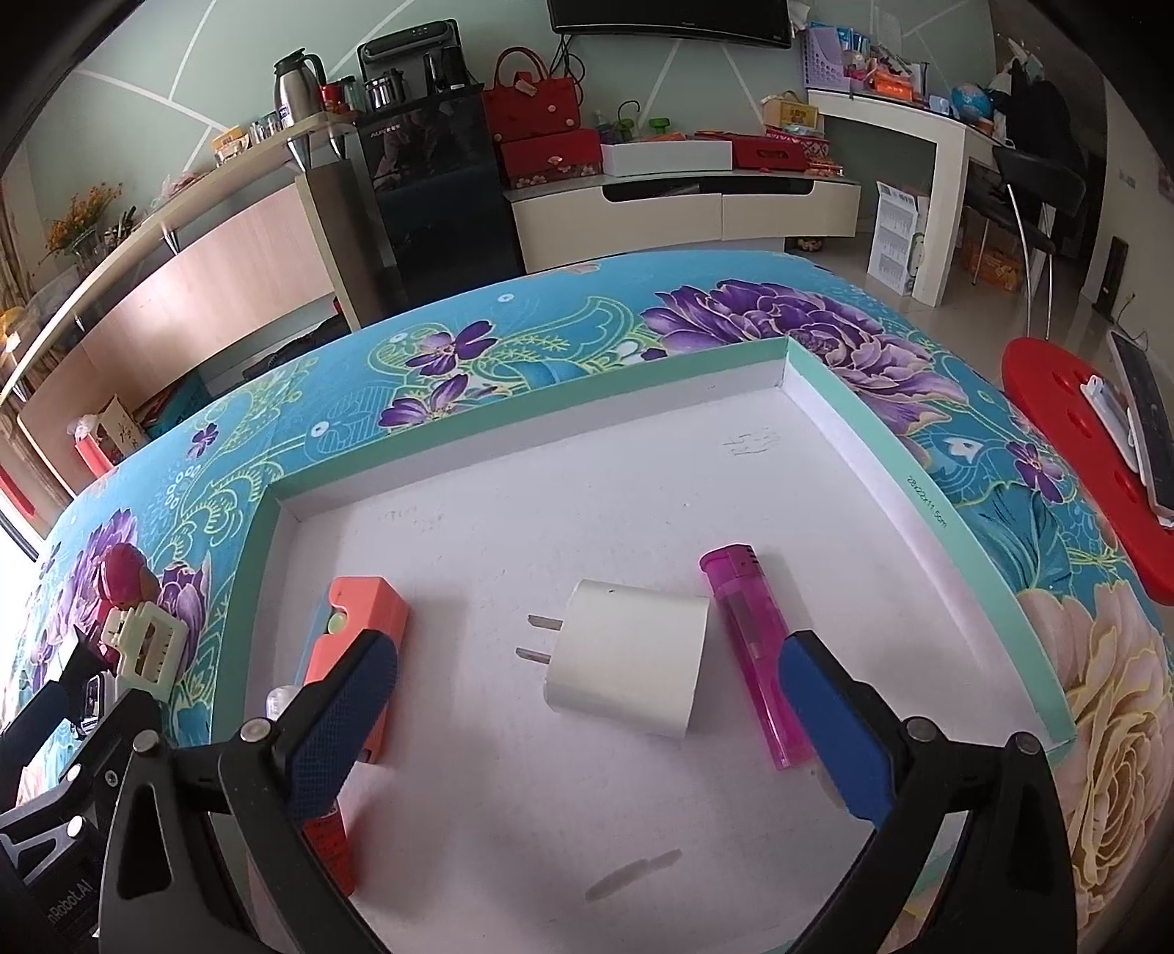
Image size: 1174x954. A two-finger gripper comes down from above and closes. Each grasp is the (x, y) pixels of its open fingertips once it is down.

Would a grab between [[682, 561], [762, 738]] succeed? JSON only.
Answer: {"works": false, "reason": "slips"}

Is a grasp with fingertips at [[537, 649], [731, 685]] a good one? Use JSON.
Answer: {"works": true}

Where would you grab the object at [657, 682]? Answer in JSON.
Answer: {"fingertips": [[539, 647], [729, 688]]}

